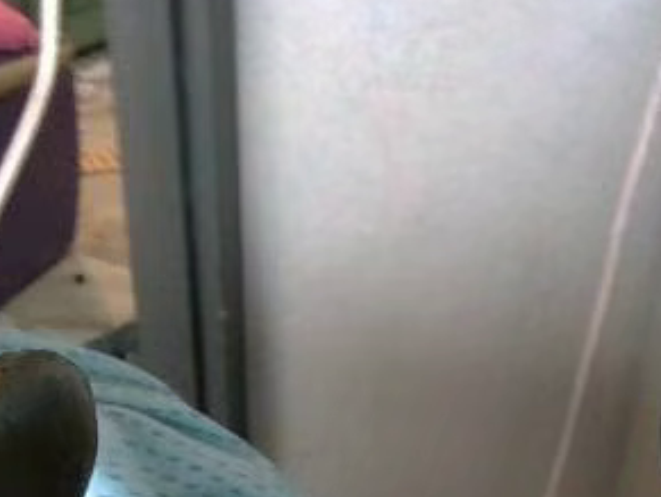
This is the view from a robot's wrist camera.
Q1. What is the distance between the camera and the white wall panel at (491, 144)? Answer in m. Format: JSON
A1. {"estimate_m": 0.640}

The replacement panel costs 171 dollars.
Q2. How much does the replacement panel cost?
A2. The replacement panel costs 171 dollars.

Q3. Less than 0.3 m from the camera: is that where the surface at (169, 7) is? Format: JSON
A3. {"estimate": false}

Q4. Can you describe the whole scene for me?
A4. A large, plain pale grey panel fills most of this blurry close-up, with a dark grey vertical frame along its left side. Light teal patterned material and a dark rounded object are at the bottom left. Past the frame on the left, there is a dark purple object and a tan area, and pale cord-like lines run down both sides of the picture.

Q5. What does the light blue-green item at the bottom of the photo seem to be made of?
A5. It seems to be made of fabric.

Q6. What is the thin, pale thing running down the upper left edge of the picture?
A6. It looks like a white cable or cord.

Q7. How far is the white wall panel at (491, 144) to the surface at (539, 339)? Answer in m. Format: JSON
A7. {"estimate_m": 0.151}

